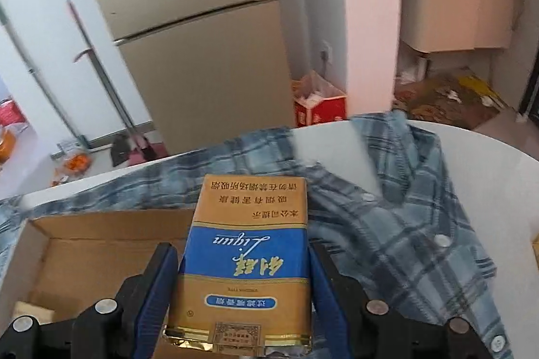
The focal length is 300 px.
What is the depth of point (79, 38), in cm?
120.8
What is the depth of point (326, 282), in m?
0.093
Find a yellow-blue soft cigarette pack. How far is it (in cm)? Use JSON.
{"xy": [243, 292], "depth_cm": 10.6}
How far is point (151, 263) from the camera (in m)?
0.102
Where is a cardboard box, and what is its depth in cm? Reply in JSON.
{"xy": [66, 261], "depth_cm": 26.0}
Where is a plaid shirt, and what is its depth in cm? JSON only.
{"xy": [384, 240], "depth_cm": 17.3}
